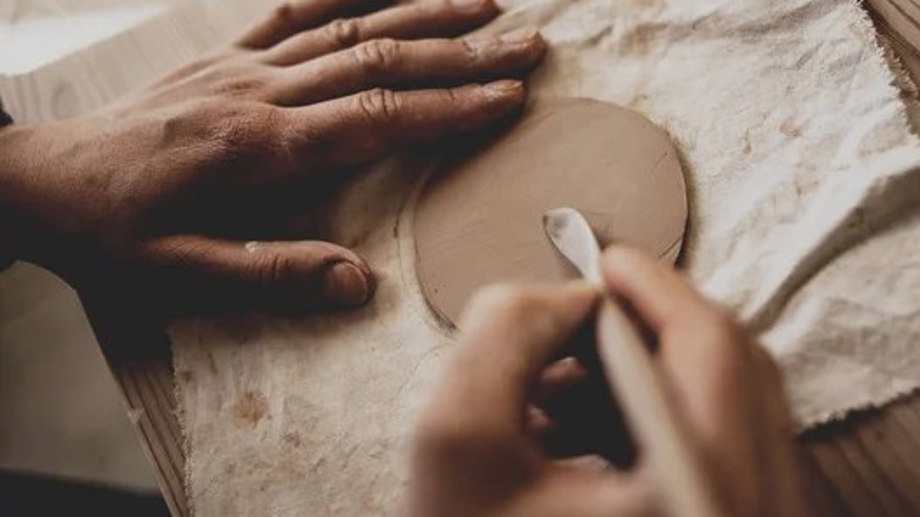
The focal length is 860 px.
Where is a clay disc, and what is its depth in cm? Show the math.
Position in the image: (538, 182)
Edge pixels: (416, 252), (674, 151)
Span in the image = √((674 − 416)² + (252 − 151)²) = 277 px
True span ≈ 8.8 cm
Distance from the camera = focal length × true span / span in the image = 860 × 8.8 / 277 = 27.3 cm
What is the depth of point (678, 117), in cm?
28.5
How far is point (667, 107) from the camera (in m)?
0.288
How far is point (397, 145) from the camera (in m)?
0.295
